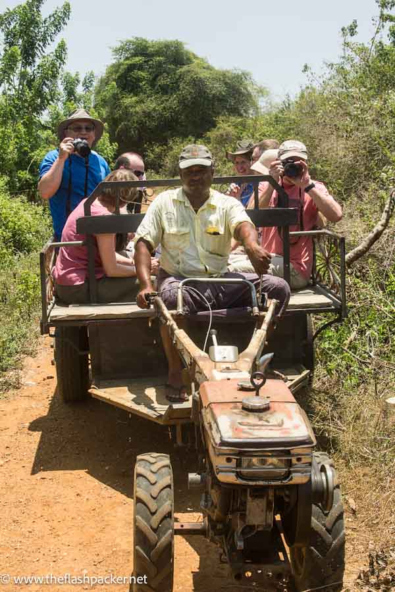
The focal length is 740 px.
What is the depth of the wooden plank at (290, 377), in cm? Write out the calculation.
Edges: (273, 369), (296, 392)
Actual span ≈ 22.1 cm
Apparent span = sqrt((296 - 273)^2 + (392 - 369)^2) = 33 px
Distance = focal length * actual span / apparent span = 740 * 22.1 / 33 = 495.6 cm
